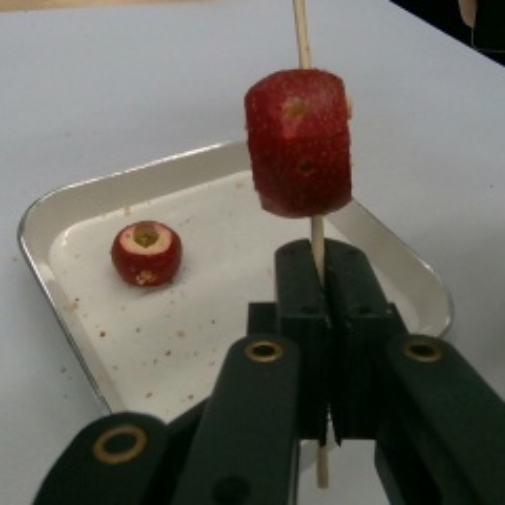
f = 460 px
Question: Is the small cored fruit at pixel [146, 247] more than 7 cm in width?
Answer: Nope.

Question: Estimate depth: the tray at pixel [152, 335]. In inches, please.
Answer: Roughly 7.1 in from the viewpoint.

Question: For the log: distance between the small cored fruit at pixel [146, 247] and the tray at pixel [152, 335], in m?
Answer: That's roughly 0.037 m.

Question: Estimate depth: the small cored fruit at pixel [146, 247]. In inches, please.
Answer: Somewhere near 7.6 in.

